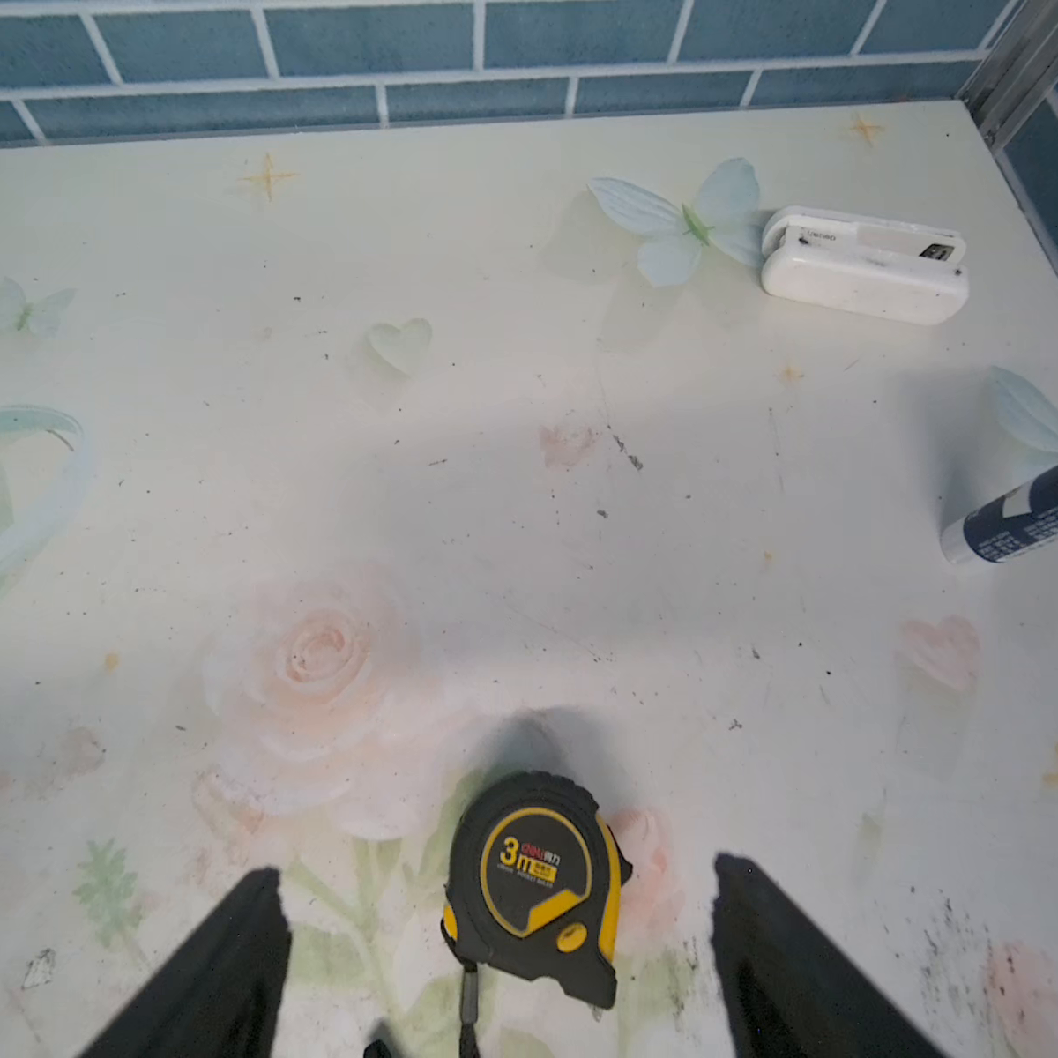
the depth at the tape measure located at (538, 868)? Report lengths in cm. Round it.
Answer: About 21 centimetres
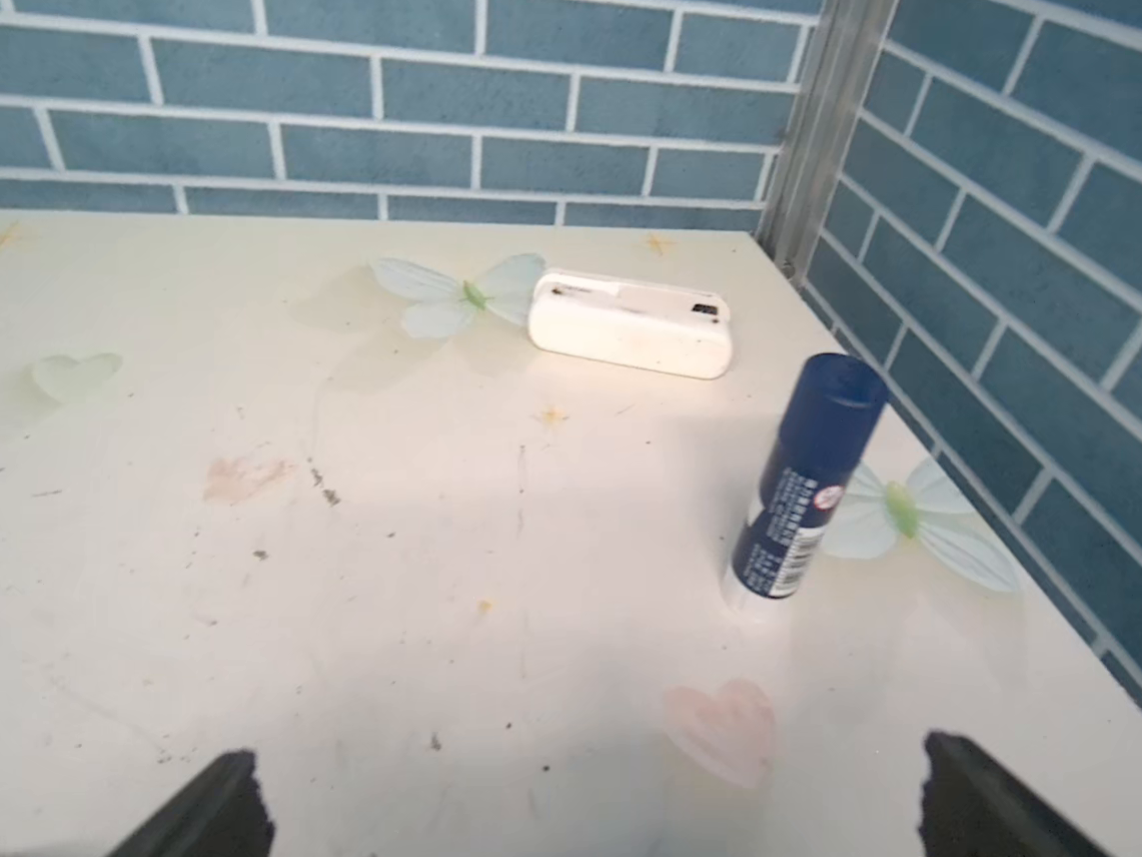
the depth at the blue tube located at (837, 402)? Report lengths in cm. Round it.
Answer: About 20 centimetres
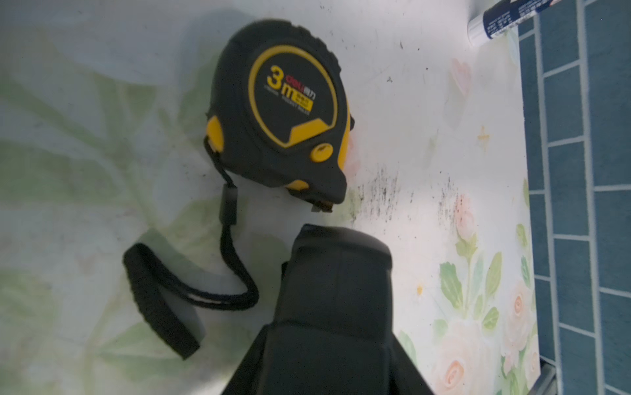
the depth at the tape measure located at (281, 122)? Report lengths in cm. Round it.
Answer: About 9 centimetres
